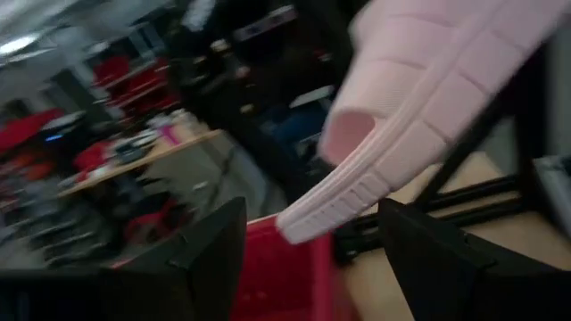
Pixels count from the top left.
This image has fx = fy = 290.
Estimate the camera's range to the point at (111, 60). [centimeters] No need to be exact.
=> It's 451 cm away.
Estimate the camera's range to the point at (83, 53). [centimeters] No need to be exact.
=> It's 449 cm away.
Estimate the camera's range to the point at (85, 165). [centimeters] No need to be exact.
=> It's 248 cm away.
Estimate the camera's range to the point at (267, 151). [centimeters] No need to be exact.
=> It's 47 cm away.
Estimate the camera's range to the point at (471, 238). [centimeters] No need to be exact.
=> It's 7 cm away.
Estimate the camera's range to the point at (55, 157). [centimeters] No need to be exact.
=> It's 245 cm away.
